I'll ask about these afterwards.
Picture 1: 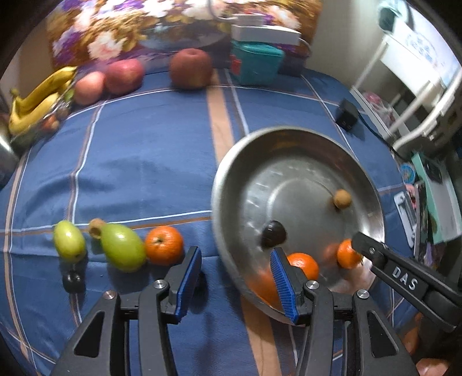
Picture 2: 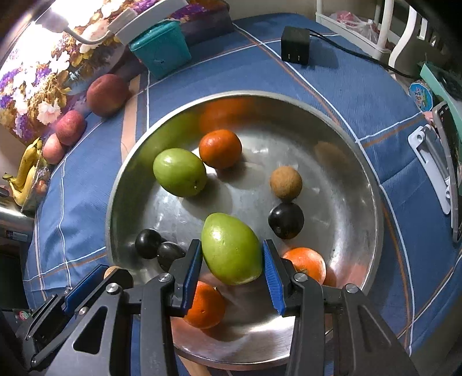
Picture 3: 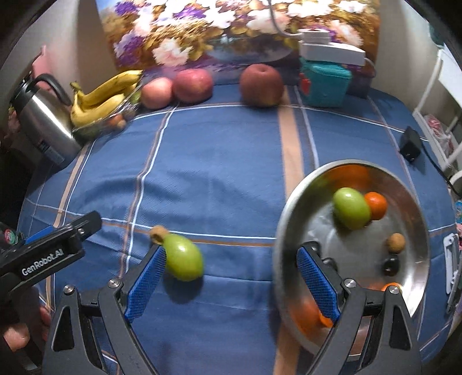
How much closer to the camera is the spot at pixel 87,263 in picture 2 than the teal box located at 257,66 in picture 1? 63 millimetres
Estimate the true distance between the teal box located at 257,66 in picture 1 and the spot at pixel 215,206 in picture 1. 256 millimetres
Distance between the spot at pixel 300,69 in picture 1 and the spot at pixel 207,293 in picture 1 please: 465 millimetres
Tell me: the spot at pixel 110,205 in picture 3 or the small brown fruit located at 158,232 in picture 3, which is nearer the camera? the small brown fruit located at 158,232 in picture 3
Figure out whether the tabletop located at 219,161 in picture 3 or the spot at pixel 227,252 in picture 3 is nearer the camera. the spot at pixel 227,252 in picture 3
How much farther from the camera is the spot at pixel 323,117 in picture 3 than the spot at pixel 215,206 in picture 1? 94 millimetres
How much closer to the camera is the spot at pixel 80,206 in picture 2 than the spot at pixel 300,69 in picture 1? 112 millimetres
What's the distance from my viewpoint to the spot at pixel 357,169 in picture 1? 205 millimetres
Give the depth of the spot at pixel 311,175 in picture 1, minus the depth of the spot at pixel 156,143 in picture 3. -43 millimetres
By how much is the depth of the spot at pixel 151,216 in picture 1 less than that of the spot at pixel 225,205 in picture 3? 33 millimetres
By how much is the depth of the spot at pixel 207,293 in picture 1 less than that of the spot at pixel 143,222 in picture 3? 56 millimetres
